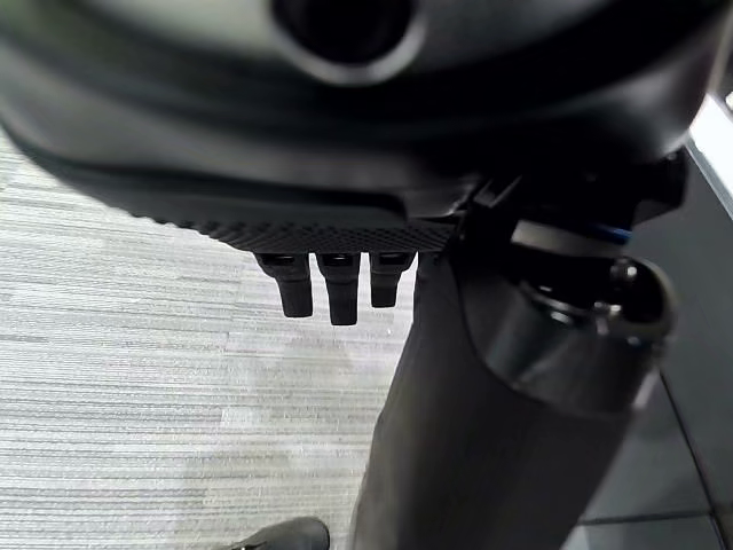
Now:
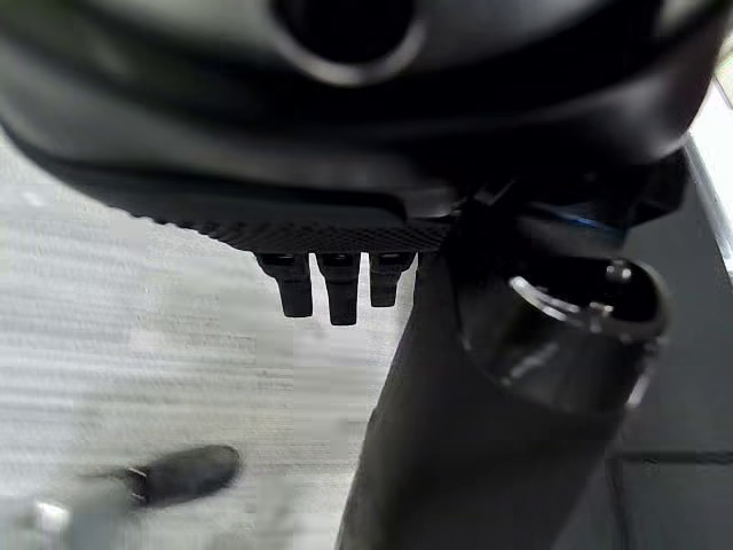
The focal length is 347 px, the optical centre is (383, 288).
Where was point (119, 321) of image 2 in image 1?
[212, 402]
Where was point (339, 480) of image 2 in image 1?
hidden
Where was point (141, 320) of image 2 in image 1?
[230, 399]
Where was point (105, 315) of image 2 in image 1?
[201, 398]
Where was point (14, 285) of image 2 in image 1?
[126, 380]
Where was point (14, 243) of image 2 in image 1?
[125, 343]
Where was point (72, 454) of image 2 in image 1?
[179, 534]
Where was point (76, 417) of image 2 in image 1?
[180, 497]
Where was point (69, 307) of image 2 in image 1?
[171, 394]
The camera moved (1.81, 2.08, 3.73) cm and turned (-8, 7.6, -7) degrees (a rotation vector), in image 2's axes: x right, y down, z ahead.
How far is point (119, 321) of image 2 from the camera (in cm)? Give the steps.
Match in image 1: (212, 402)
Lens distortion: small
With the camera's turn undone = (212, 402) rotated by (8, -7.6, 7) degrees = (147, 332)
Shift in x = 147 − 119 = 28 px
Pixels from centre = 147 − 383 = -236 px
Depth = (focal length × move right − pixels from centre × move ahead) ÷ shift = (347 × 1.81 − (-236) × 3.73) ÷ 28 = (628.07 − (-880.28)) ÷ 28 = 1508.35 ÷ 28 = 53.9 cm
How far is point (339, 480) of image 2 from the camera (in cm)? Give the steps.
Match in image 1: hidden, so can't triangulate
Depth by eye ≈ 59.5 cm
